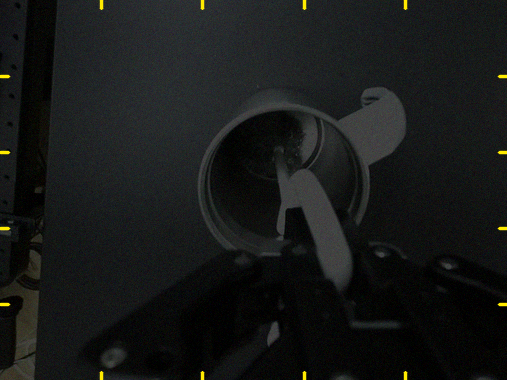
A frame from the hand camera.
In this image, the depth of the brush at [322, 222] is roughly 14.9 cm.
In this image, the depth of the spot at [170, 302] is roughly 10.0 cm.
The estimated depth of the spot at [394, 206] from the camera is 43.7 cm.
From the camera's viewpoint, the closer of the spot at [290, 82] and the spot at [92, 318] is the spot at [290, 82].
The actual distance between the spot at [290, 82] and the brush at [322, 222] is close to 28.6 cm.
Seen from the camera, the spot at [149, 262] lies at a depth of 46.7 cm.
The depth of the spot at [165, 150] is 43.3 cm.
